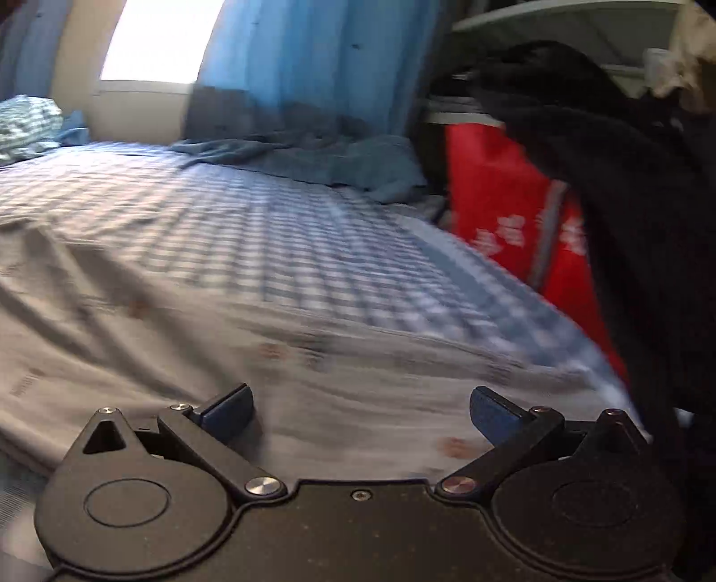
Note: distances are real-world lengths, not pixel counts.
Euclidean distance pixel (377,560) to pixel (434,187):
1086mm
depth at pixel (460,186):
538mm
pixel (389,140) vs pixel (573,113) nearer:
pixel (573,113)
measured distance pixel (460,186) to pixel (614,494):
566mm
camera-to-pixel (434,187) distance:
1011mm
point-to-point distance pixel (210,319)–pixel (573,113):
370mm
